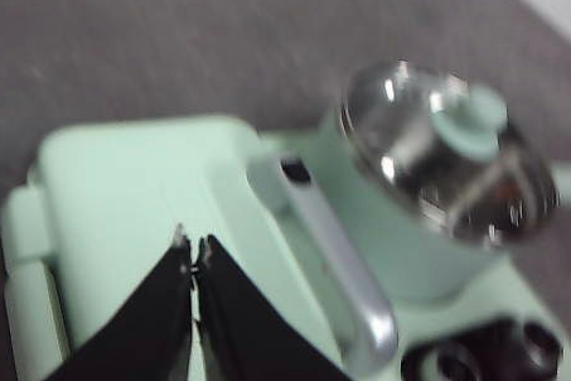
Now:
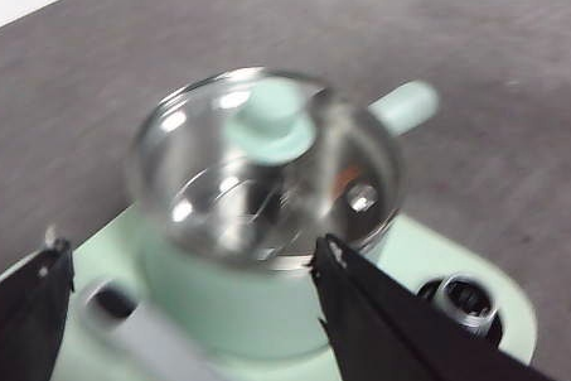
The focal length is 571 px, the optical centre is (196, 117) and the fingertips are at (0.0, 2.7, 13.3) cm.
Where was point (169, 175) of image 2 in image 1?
[365, 121]
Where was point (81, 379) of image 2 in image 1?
[243, 207]
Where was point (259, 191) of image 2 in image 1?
[426, 162]
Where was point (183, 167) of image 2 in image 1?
[380, 119]
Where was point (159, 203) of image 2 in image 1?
[356, 132]
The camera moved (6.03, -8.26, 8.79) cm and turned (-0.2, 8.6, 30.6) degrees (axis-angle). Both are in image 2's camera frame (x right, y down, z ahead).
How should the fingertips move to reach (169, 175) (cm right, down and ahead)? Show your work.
Match in image 1: (365, 121)
Lens distortion: small
With the camera's turn undone = (365, 121) rotated by (0.2, -8.6, -30.6) degrees = (258, 57)
Shift in y = 57 - 175 = -118 px
Pixels from centre = 57 - 117 = -60 px
Depth = (focal length × move down - pixels from centre × move ahead) / shift = (571 × (-8.26) - (-60) × 8.79) / (-118) = (-4716.46 - (-527.4)) / (-118) = -4189.06 / (-118) = 35.5 cm
Right of the camera = (x - centre x) × depth / focal length = (169 - 196) × 35.5 / 571 = -1.7 cm
Down from the camera = (y - centre y) × depth / focal length = (175 - 117) × 35.5 / 571 = 3.6 cm
Offset = (right, down, depth) - fingertips = (-1.7, 3.6, 35.5) - (0.0, 2.7, 13.3) = (-1.7, 0.9, 22.2) cm
Between the fingers? no
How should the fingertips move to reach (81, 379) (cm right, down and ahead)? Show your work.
Match in image 1: (243, 207)
Lens distortion: small
With the camera's turn undone = (243, 207) rotated by (0.2, -8.6, -30.6) degrees = (200, 191)
Shift in y = 191 - 379 = -188 px
Pixels from centre = 191 - 117 = 74 px
Depth = (focal length × move down - pixels from centre × move ahead) / shift = (571 × (-8.26) - 74 × 8.79) / (-188) = (-4716.46 - 650.46) / (-188) = -5366.92 / (-188) = 28.5 cm
Right of the camera = (x - centre x) × depth / focal length = (81 - 196) × 28.5 / 571 = -5.7 cm
Down from the camera = (y - centre y) × depth / focal length = (379 - 117) × 28.5 / 571 = 13.1 cm
Offset = (right, down, depth) - fingertips = (-5.7, 13.1, 28.5) - (0.0, 2.7, 13.3) = (-5.7, 10.4, 15.2) cm
Between the fingers? no
